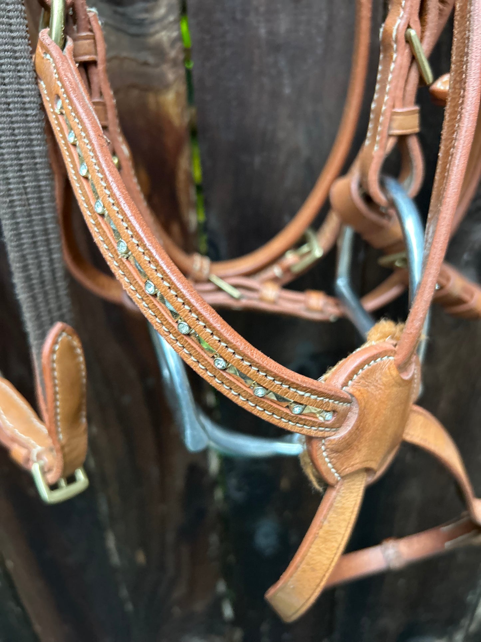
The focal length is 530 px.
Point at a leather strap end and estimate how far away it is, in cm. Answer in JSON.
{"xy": [66, 396], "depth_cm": 29.2}
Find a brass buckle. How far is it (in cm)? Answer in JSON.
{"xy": [61, 487], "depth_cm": 31.8}
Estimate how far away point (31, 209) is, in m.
0.262
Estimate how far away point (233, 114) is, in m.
0.350
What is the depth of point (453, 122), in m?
0.239
